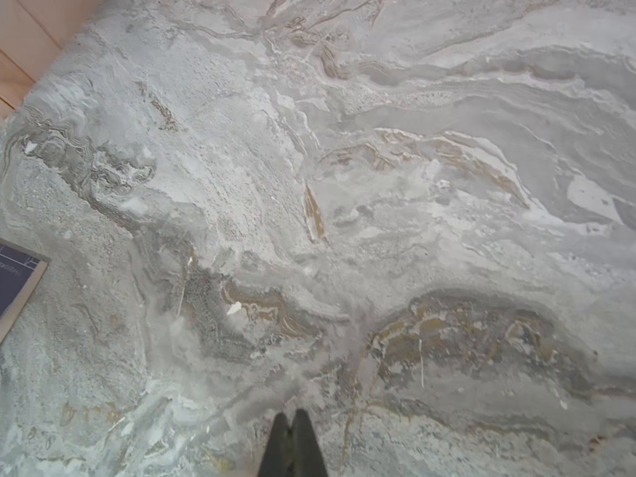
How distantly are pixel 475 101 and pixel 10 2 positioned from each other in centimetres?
63.7

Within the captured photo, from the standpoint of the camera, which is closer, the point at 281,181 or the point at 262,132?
the point at 281,181

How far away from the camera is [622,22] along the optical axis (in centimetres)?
28.1

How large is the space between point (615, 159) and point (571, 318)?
0.112m

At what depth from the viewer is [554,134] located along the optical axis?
253 mm

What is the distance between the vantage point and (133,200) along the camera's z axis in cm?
32.5

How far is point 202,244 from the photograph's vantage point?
28.2 cm

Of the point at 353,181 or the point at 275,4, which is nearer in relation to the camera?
the point at 353,181

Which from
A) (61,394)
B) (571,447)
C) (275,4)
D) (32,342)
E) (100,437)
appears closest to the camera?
(571,447)

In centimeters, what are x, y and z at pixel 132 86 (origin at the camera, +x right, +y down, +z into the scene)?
(-24.7, -18.7, 41.2)

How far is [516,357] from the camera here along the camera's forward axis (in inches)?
7.83

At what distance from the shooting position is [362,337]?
22.1cm

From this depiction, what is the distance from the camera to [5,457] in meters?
0.237

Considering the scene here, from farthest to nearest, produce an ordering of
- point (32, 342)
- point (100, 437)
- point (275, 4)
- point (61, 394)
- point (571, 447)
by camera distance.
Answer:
point (275, 4)
point (32, 342)
point (61, 394)
point (100, 437)
point (571, 447)

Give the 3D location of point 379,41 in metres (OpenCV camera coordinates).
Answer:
(0.060, -0.186, 0.337)

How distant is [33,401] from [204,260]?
0.598 feet

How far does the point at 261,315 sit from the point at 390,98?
21.3 cm

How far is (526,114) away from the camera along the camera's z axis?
0.265 metres

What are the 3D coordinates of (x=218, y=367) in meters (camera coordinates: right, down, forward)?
(-0.075, 0.089, 0.233)

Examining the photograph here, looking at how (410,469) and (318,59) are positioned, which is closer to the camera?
(410,469)

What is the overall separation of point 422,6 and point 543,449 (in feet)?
1.200

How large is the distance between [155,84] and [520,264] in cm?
43.2

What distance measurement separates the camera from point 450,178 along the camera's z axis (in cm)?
25.6
